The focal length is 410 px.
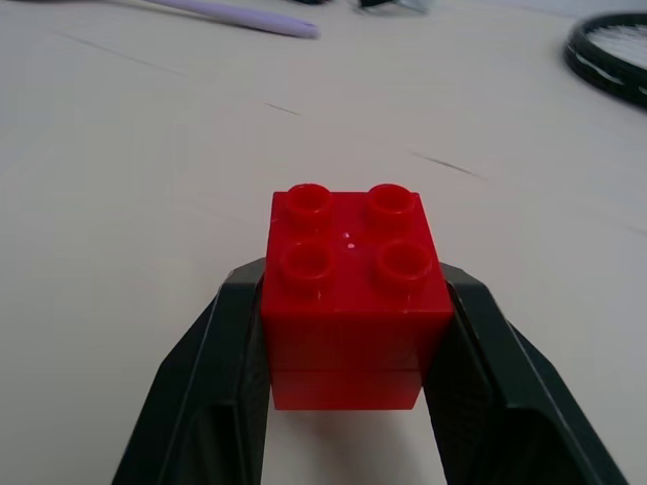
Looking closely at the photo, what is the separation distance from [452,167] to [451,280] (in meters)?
0.164

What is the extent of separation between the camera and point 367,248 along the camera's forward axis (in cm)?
7.7

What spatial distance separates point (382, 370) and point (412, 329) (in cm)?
1.4

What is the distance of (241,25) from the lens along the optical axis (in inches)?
15.40

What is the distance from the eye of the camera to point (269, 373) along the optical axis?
0.259ft

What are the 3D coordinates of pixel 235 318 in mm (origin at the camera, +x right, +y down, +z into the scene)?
(-13, 12, 64)

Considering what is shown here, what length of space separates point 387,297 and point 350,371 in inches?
0.76

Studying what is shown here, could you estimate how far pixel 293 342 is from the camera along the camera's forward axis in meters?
0.072

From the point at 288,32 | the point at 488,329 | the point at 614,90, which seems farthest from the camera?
the point at 288,32

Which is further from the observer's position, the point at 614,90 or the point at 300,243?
the point at 614,90

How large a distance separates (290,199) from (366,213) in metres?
0.015

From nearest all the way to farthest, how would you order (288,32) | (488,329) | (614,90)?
(488,329) → (614,90) → (288,32)

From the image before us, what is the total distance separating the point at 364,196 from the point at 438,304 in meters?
0.029

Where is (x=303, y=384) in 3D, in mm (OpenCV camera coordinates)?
(-4, 28, 82)

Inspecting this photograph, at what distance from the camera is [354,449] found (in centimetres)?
10.1

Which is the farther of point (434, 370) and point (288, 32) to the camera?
point (288, 32)

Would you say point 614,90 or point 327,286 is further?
point 614,90

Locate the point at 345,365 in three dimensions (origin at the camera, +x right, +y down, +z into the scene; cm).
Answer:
(0.4, 2.3, 7.7)

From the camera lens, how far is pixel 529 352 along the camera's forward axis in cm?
6.2

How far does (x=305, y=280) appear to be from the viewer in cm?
6.7

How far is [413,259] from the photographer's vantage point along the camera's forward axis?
71mm

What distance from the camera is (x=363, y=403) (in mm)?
88
